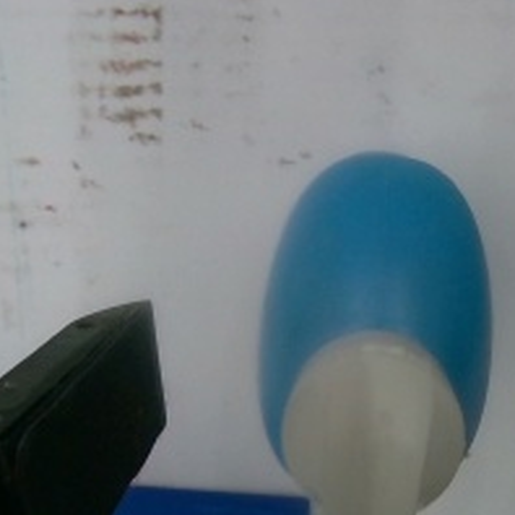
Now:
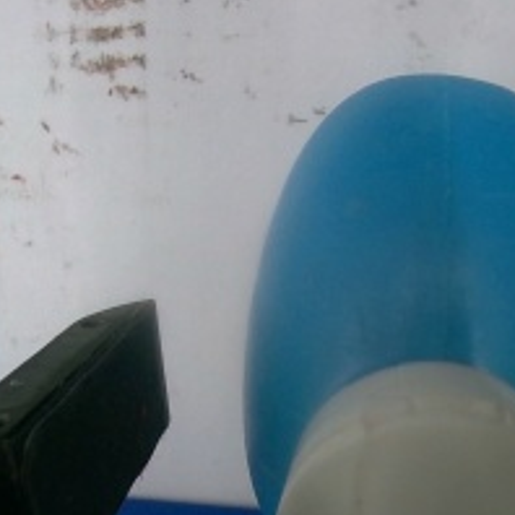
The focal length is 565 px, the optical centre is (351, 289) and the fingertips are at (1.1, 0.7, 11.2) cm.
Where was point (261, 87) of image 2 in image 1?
[257, 135]
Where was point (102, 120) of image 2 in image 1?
[124, 161]
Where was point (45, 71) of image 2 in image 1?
[77, 121]
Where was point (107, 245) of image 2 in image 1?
[125, 265]
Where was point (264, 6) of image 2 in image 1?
[260, 70]
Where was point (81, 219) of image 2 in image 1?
[104, 243]
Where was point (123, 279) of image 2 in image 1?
[138, 294]
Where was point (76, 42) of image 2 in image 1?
[104, 98]
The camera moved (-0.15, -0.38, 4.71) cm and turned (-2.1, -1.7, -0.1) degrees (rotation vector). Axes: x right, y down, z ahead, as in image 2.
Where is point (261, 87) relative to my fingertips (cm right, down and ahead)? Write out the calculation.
Match in image 1: (257, 135)
Lens distortion: small
Without the rotation = (257, 135) rotated by (2.1, 1.7, 0.1) degrees = (274, 113)
Parallax in y = 113 - 87 = 26 px
Pixels from centre = 113 - 289 = -176 px
Depth = (focal length * move down - pixels from centre * move ahead) / parallax = (565 * (-0.38) - (-176) * 4.71) / 26 = (-214.7 - (-828.96)) / 26 = 614.26 / 26 = 23.6 cm
Right of the camera = (x - centre x) * depth / focal length = (261 - 351) * 23.6 / 565 = -3.8 cm
Down from the camera = (y - centre y) * depth / focal length = (87 - 289) * 23.6 / 565 = -8.4 cm
From the fingertips = (right, down, depth) - fingertips = (-3.8, -8.4, 23.6) - (1.1, 0.7, 11.2) = (-4.9, -9.1, 12.4) cm
Would the fingertips close on that exact spot? no
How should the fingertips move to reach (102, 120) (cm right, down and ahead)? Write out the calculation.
Match in image 1: (124, 161)
Lens distortion: small
Without the rotation = (124, 161) rotated by (2.1, 1.7, 0.1) degrees = (142, 140)
Parallax in x = 142 - 102 = 40 px
Pixels from centre = 142 - 351 = -209 px
Depth = (focal length * move right - pixels from centre * move ahead) / parallax = (565 * (-0.15) - (-209) * 4.71) / 40 = (-84.75 - (-984.39)) / 40 = 899.64 / 40 = 22.5 cm
Right of the camera = (x - centre x) * depth / focal length = (102 - 351) * 22.5 / 565 = -9.9 cm
Down from the camera = (y - centre y) * depth / focal length = (120 - 289) * 22.5 / 565 = -6.7 cm
From the fingertips = (right, down, depth) - fingertips = (-9.9, -6.7, 22.5) - (1.1, 0.7, 11.2) = (-11.0, -7.4, 11.3) cm
Would the fingertips close on that exact spot? no
